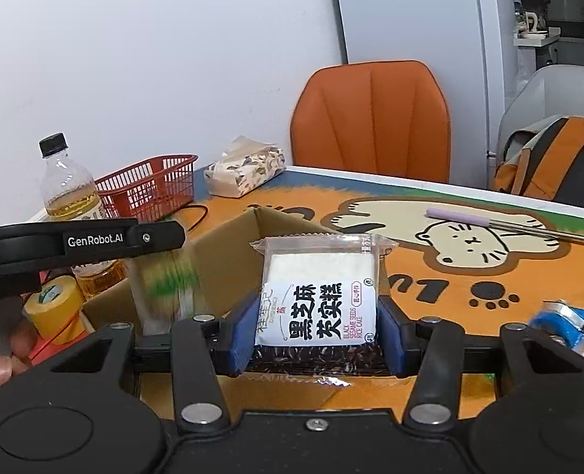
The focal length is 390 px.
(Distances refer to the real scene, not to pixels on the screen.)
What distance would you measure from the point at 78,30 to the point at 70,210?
533 millimetres

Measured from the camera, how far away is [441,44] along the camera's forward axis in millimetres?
1000

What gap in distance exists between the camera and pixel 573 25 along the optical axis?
210.0cm

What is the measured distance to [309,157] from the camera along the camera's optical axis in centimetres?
116.5

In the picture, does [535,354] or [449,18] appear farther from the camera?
[449,18]

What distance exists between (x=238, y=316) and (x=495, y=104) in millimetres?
1145

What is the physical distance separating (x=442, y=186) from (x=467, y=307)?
298 mm

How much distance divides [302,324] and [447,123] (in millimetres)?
1017

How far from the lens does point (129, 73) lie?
763 mm

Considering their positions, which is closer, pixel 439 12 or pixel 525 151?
pixel 525 151

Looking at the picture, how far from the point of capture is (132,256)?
17.8 centimetres

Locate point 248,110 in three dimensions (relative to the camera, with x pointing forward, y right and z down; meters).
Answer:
(1.032, -0.121, -0.346)

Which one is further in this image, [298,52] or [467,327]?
[298,52]

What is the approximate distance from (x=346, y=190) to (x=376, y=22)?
760mm

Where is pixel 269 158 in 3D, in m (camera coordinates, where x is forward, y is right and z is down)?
(0.740, -0.044, -0.150)

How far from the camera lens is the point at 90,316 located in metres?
0.29

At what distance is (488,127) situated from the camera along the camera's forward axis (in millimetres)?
1038

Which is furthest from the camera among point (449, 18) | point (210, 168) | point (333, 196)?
point (449, 18)

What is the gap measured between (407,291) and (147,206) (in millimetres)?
459

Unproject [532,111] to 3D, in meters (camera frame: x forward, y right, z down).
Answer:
(0.775, 0.577, -0.295)

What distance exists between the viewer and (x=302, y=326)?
13.1cm

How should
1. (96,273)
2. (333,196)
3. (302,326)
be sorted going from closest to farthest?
(302,326) → (96,273) → (333,196)

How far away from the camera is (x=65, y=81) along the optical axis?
26.00 inches
